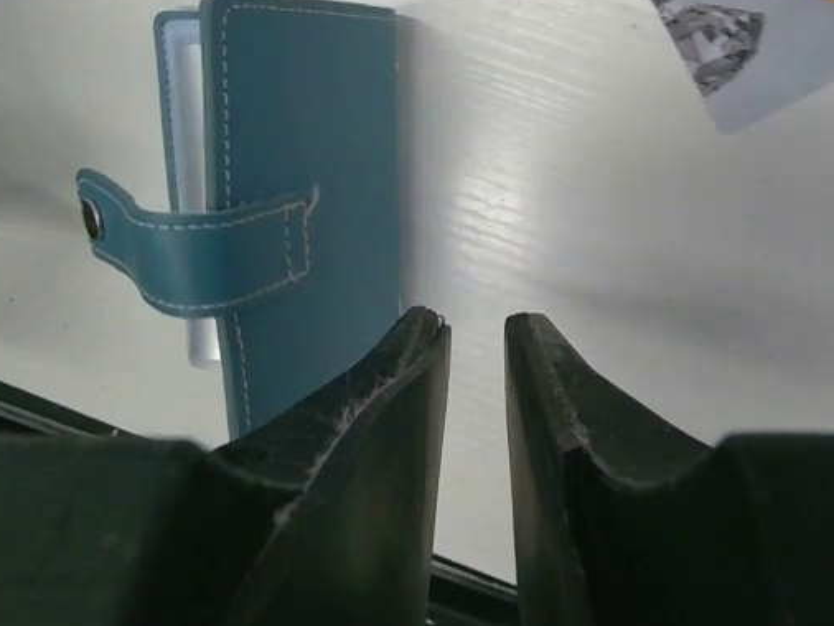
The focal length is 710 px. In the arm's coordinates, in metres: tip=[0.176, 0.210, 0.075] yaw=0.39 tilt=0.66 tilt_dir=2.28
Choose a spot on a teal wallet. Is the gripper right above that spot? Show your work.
Teal wallet: at (266, 261)
Spot straight below the gripper: (530, 243)
Gap right in the image: about -0.047 m
Gap up in the image: about 0.011 m, ignoring height (the point only appears below the landing spot because of the viewpoint)
Image right, in the arm's axes = (cos(yaw), sin(yaw)) = (cos(0.39), sin(0.39)) = (0.925, 0.380)
Image up, in the arm's axes = (-sin(yaw), cos(yaw)) = (-0.380, 0.925)
Move = gap right * image right + gap up * image up = -0.047 * (0.925, 0.380) + 0.011 * (-0.380, 0.925) = (-0.048, -0.008) m
Goal = tip + move = (0.176, 0.210) + (-0.048, -0.008) = (0.128, 0.202) m
Distance to move = sqrt((-0.048)^2 + (-0.008)^2) = 0.049 m
Lined up (within 0.02 m)? 0.049 >= 0.02, so no
